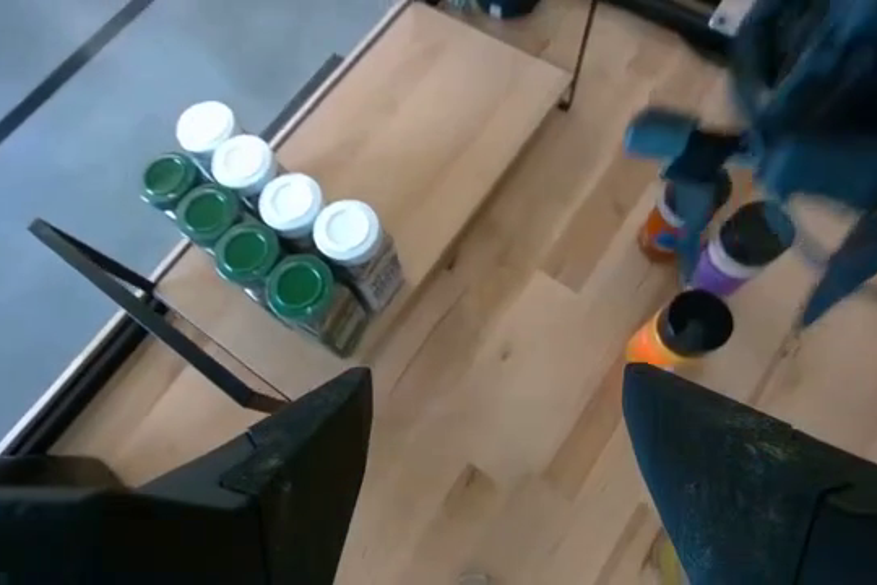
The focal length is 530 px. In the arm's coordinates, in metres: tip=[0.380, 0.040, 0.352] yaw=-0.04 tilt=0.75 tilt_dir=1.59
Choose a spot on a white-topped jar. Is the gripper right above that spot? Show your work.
White-topped jar: pixel (351, 238)
Going straight down, the gripper lands at: (482, 485)
Offset right in the image: about -0.084 m
Offset up in the image: about 0.148 m
Image right, in the arm's axes = (cos(yaw), sin(yaw)) = (cos(-0.04), sin(-0.04)) = (0.999, -0.040)
Image up, in the arm's axes = (-sin(yaw), cos(yaw)) = (0.040, 0.999)
Move = offset right * image right + offset up * image up = -0.084 * (0.999, -0.040) + 0.148 * (0.040, 0.999) = (-0.078, 0.151) m
Target = tip + move = (0.380, 0.040) + (-0.078, 0.151) = (0.302, 0.191) m
Distance to move = sqrt((-0.078)^2 + 0.151^2) = 0.170 m
Lined up (within 0.02 m)? 0.170 >= 0.02, so no
